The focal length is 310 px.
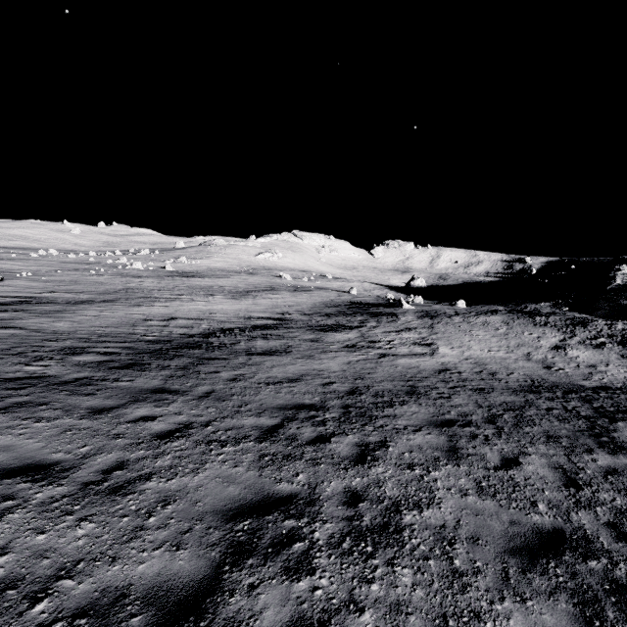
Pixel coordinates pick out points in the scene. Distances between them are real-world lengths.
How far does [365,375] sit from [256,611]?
9.98 metres

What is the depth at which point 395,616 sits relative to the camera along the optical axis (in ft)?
10.8

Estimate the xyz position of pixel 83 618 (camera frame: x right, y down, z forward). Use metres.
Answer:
(-2.22, 2.95, 3.03)

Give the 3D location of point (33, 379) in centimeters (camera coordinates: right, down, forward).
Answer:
(-834, 197, 934)

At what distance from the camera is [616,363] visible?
17.6 meters

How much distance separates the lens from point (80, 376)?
32.6 feet

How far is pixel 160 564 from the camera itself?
367cm

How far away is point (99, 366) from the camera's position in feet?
36.2

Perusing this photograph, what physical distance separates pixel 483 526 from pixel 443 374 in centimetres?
981

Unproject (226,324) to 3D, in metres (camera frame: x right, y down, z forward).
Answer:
(-5.85, 0.76, 21.14)

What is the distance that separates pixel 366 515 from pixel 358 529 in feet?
1.13

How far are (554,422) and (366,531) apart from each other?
26.2ft

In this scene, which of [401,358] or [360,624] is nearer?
[360,624]

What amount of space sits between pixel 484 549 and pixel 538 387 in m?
11.3

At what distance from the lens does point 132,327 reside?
58.9 ft

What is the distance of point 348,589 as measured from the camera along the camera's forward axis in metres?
3.56

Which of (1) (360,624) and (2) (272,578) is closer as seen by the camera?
(1) (360,624)

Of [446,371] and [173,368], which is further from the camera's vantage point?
[446,371]

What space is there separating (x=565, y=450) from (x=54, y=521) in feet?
33.1

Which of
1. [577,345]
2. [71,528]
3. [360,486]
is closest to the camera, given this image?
[71,528]

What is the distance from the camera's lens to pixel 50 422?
6766mm

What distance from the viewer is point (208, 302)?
30.5m

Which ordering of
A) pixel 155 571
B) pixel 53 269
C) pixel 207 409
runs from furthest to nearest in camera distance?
pixel 53 269 > pixel 207 409 > pixel 155 571
